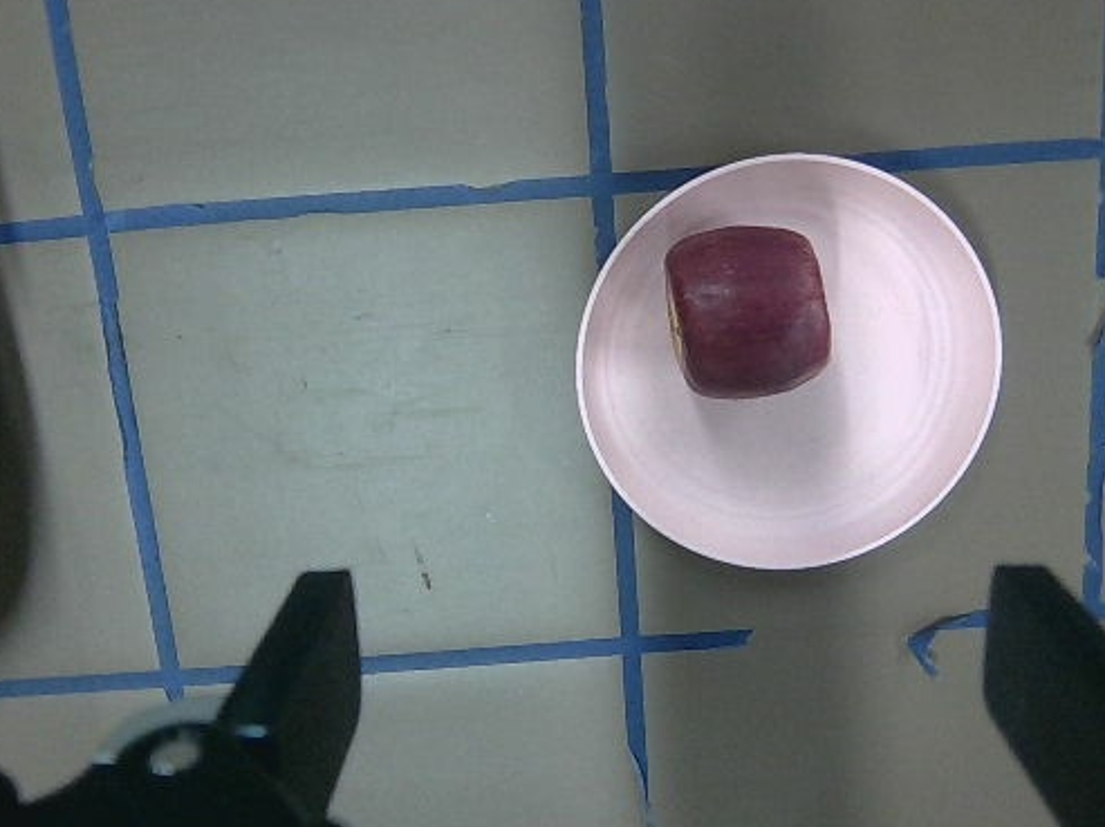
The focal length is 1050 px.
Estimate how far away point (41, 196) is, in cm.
48.7
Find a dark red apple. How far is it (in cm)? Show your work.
Location: (743, 285)
Endpoints: (735, 227), (761, 396)
Size in pixels = √((761 - 735)² + (396 - 227)²) = 171 px
Actual size ≈ 7.2 cm
Distance from the camera = focal length × actual size / size in pixels = 1050 × 7.2 / 171 = 44.2 cm
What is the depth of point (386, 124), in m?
0.483
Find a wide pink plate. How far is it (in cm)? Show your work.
Location: (808, 476)
Endpoints: (638, 513), (939, 212)
Size in pixels = √((939 - 638)² + (513 - 212)²) = 426 px
Actual size ≈ 19.5 cm
Distance from the camera = focal length × actual size / size in pixels = 1050 × 19.5 / 426 = 48.1 cm
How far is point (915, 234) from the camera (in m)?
0.481
